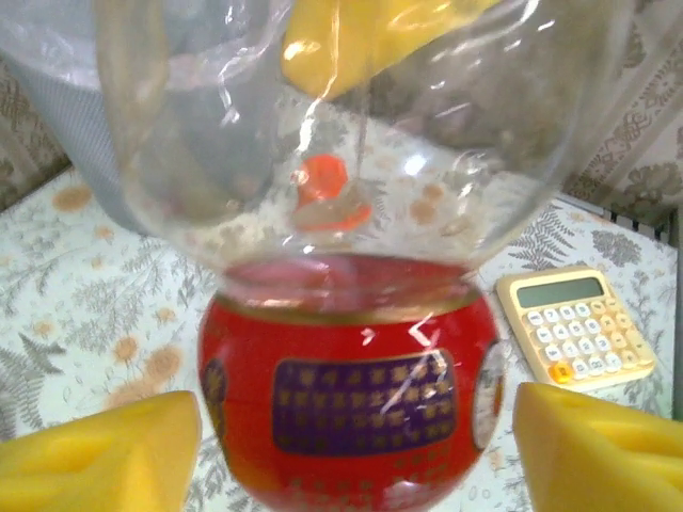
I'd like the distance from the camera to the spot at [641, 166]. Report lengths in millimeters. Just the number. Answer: 557
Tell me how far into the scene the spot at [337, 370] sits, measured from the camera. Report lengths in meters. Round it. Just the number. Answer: 0.07
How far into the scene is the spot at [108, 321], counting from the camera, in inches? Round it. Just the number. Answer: 15
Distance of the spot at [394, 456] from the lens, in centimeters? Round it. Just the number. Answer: 7
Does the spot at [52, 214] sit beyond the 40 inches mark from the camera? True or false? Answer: False.
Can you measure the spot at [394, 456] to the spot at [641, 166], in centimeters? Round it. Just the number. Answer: 64
